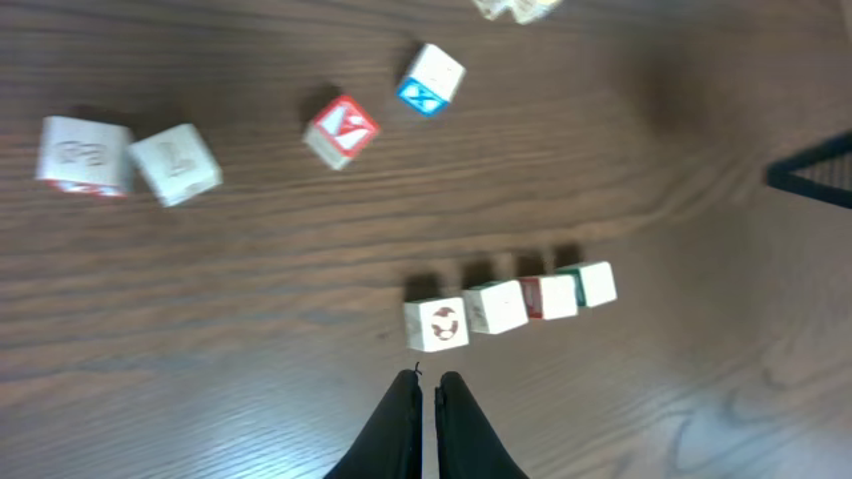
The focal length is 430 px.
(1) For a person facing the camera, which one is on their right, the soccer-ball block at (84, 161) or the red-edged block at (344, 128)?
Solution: The soccer-ball block
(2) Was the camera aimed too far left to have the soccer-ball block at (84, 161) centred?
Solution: No
